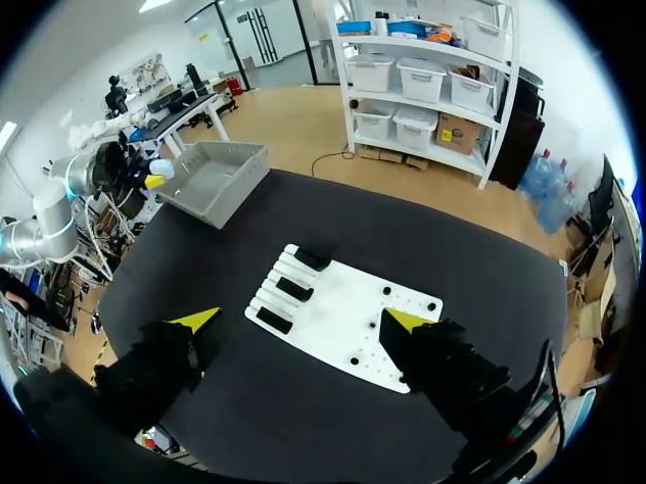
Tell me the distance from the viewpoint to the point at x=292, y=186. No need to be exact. 0.50 m
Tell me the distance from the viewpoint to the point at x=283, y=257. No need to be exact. 0.39 m
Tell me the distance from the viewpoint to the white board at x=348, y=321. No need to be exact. 0.31 m
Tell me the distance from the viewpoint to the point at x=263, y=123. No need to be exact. 2.37 m
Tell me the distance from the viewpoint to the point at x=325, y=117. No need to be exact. 2.16 m
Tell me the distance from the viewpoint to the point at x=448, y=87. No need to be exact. 1.09 m
